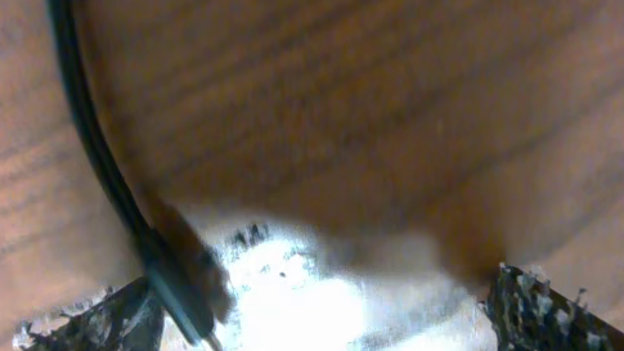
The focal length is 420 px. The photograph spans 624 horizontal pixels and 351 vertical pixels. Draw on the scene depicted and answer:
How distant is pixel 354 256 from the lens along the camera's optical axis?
0.097m

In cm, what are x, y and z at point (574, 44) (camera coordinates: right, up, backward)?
(5.2, 2.6, -8.1)

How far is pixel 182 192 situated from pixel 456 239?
0.207 ft

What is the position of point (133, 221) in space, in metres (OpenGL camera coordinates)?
(-0.040, -0.010, -0.094)

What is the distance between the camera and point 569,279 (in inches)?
3.84

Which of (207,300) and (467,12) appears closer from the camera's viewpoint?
(467,12)

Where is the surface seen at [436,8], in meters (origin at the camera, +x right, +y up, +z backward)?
(0.024, 0.033, -0.080)

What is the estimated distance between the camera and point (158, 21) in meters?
0.083

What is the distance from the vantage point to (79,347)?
0.069m

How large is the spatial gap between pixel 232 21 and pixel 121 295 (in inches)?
2.37

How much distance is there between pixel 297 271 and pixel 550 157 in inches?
2.42

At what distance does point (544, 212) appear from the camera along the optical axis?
0.303 ft

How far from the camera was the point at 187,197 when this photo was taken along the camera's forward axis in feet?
0.310

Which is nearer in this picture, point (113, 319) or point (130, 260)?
point (113, 319)

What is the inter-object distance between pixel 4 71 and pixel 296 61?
62mm

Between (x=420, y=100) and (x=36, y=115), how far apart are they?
8.2 centimetres

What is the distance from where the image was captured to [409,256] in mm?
97

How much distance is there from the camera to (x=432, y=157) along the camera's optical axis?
0.089m

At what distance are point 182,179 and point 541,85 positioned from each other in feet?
0.258

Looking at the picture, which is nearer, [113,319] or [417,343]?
[113,319]

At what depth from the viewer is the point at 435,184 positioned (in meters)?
0.091
